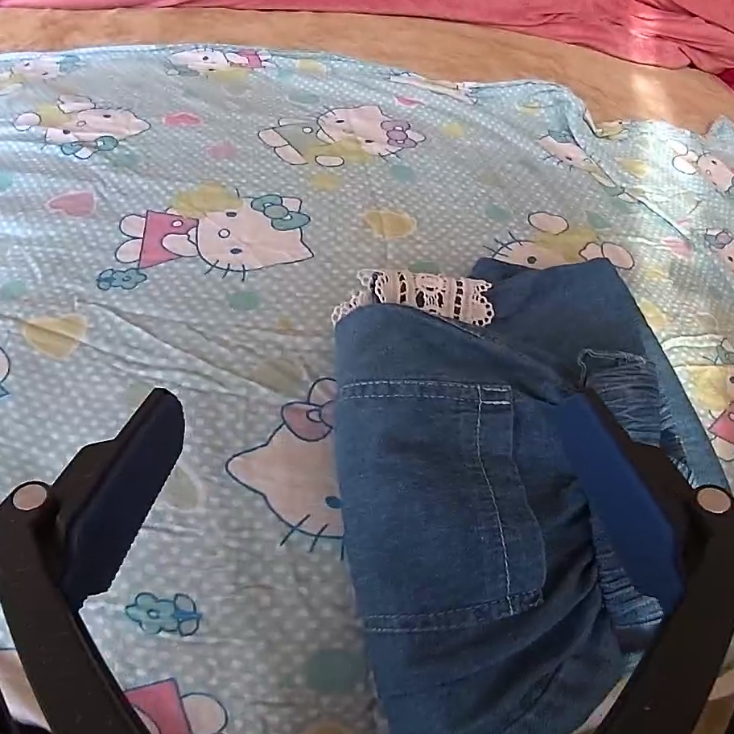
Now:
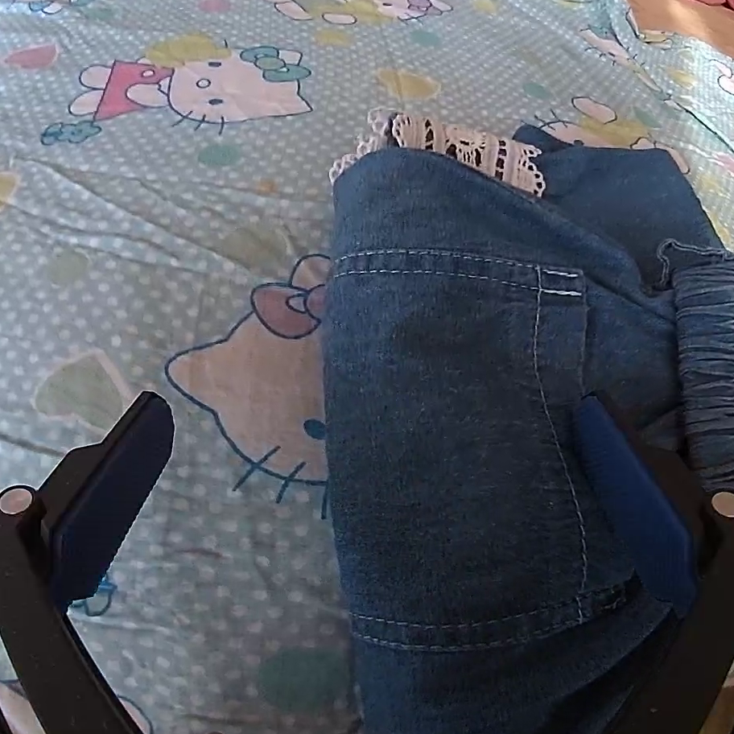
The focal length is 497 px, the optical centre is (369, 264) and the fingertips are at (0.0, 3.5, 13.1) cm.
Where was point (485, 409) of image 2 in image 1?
[440, 483]
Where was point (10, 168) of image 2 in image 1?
[75, 310]
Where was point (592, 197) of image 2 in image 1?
[536, 313]
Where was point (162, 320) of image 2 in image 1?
[218, 432]
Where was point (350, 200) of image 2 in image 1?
[347, 345]
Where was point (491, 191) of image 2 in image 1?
[448, 332]
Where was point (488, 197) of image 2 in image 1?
[446, 336]
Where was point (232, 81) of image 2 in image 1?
[247, 231]
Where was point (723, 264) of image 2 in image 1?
[625, 366]
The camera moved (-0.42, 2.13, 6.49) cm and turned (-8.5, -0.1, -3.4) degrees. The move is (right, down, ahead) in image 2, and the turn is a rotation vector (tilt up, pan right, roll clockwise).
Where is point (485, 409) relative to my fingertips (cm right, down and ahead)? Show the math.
Match in image 1: (440, 483)
Lens distortion: significant, but it mostly cancels in the depth
With the camera's turn undone = (440, 483) rotated by (8.5, 0.1, 3.4) degrees = (427, 403)
Disparity in x = 427 - 485 = -58 px
Pixels from centre = 427 - 369 = 58 px
Depth = (focal length · move right - pixels from centre · move ahead) / disparity = (497 · (-0.42) - 58 · 6.49) / (-58) = (-208.74 - 376.42) / (-58) = -585.16 / (-58) = 10.1 cm
Right of the camera ≈ 2.5 cm
Down from the camera ≈ 3.1 cm
Offset = (right, down, depth) - fingertips = (2.5, 3.1, 10.1) - (0.0, 3.5, 13.1) = (2.5, -0.4, -3.0) cm
Between the fingers? maybe
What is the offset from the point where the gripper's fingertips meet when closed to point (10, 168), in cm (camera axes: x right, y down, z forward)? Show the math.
Match in image 1: (75, 310)
Lens distortion: too large to triangulate
Estimated depth ≈ 16.7 cm
Right of the camera ≈ -15.2 cm
Down from the camera ≈ -4.1 cm
Offset = (right, down, depth) - fingertips = (-15.2, -4.1, 16.7) - (0.0, 3.5, 13.1) = (-15.2, -7.6, 3.6) cm
Between the fingers? no
